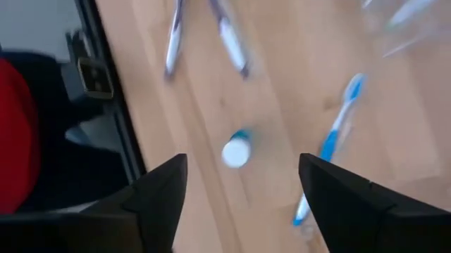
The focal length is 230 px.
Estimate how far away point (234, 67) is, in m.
0.276
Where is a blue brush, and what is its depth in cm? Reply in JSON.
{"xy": [353, 90], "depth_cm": 24.3}
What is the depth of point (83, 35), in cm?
30.4
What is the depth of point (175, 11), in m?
0.277
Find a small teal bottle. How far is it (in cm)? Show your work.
Pixel: (237, 150)
Edge pixels: (223, 148), (251, 148)
Apparent size = 251 - 223 = 28 px
Actual size: about 2.3 cm
Depth = focal length * actual size / apparent size = 230 * 2.3 / 28 = 18.9 cm
